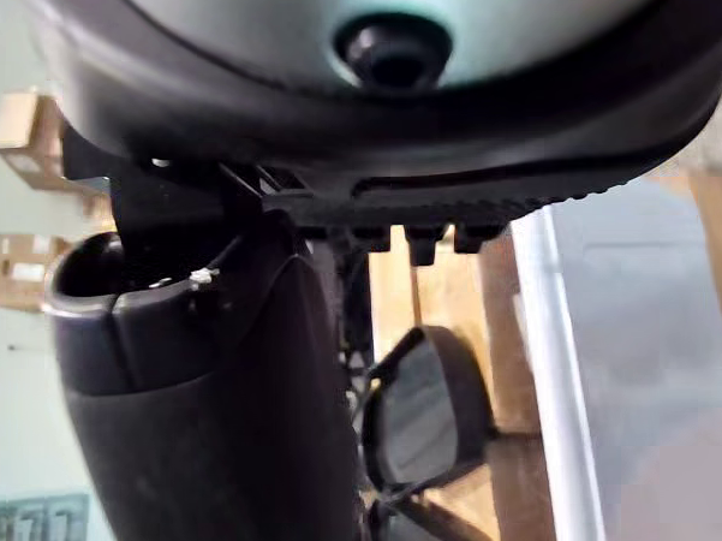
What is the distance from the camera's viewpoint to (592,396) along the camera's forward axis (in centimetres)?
30.7

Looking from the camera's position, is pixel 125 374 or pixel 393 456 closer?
pixel 125 374

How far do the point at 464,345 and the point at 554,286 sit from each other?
10.1 centimetres

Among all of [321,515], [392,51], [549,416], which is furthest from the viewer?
[549,416]

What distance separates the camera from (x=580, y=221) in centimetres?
31.7

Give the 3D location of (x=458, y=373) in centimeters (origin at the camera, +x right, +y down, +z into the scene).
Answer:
(9.3, 9.8, 34.4)

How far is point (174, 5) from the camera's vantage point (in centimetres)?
4.3

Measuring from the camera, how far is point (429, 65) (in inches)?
1.75

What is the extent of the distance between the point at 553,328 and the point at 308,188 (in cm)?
27.7

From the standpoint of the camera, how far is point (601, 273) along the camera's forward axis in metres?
0.33

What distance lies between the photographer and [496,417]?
1.140 ft

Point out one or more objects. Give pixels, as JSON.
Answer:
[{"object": "housings", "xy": [430, 405]}]

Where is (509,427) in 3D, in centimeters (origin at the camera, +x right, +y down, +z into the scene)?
(14.3, 15.1, 34.6)

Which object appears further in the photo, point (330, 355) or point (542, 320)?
point (542, 320)

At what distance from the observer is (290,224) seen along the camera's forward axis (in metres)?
0.07

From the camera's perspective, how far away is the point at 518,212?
3.03 inches

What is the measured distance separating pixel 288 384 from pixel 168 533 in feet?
0.10

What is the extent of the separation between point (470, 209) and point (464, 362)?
301 mm
